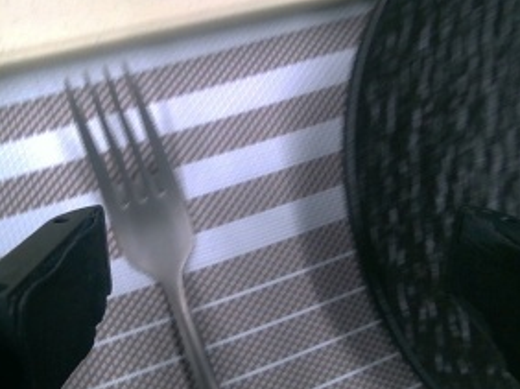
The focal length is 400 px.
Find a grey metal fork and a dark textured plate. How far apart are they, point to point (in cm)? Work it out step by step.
Grey metal fork: at (144, 200), depth ≈ 13.0 cm
Dark textured plate: at (489, 109), depth ≈ 14.0 cm
Difference across the image ≈ 12.3 cm
Depth difference = 14.0 - 13.0 = 1.0 cm
Straight-line distance = sqrt(difference across the image^2 + depth difference^2) = sqrt(12.3^2 + 1.0^2) = 12.3 cm
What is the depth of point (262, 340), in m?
0.133
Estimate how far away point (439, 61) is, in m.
0.133
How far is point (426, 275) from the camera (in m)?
0.126
